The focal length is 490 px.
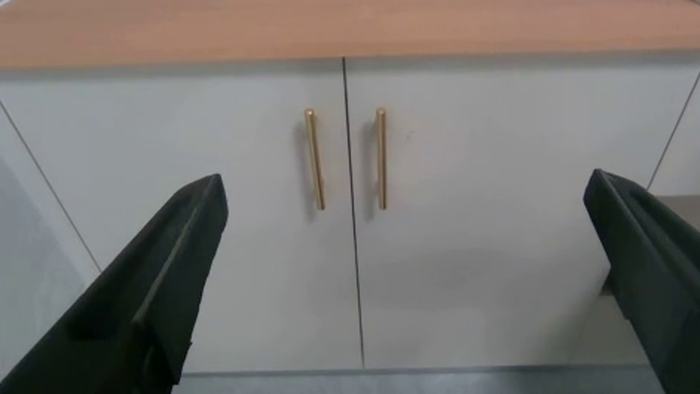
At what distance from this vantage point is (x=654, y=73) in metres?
0.517

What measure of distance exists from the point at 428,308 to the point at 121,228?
48.7 cm

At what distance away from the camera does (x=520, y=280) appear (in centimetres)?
76.3

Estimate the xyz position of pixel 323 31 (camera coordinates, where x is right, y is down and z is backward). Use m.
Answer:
(-0.027, -0.168, -0.507)

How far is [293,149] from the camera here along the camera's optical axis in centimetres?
59.0

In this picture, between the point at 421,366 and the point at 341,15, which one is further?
the point at 421,366

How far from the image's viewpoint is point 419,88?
534mm

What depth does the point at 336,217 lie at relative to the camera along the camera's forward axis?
0.669 meters

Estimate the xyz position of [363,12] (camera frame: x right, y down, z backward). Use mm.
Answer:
(15, -206, -553)

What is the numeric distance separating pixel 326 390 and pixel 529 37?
822 mm

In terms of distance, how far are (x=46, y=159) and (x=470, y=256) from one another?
1.881 ft

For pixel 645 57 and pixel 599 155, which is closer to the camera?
pixel 645 57

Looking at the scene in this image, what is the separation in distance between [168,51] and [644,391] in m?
1.071

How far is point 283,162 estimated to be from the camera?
1.984 ft

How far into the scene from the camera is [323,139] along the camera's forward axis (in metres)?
0.581

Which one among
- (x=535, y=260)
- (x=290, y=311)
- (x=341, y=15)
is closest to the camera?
(x=341, y=15)

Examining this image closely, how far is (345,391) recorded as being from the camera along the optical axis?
3.358 ft

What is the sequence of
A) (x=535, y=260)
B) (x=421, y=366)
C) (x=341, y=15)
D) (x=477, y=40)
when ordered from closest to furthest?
1. (x=477, y=40)
2. (x=341, y=15)
3. (x=535, y=260)
4. (x=421, y=366)

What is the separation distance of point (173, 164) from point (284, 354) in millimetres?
462

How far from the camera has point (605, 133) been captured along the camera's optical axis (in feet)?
1.874

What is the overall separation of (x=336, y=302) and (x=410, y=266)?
145 mm

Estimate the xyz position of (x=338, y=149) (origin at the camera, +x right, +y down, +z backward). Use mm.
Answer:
(-14, -57, -591)

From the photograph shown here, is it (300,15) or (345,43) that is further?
(300,15)
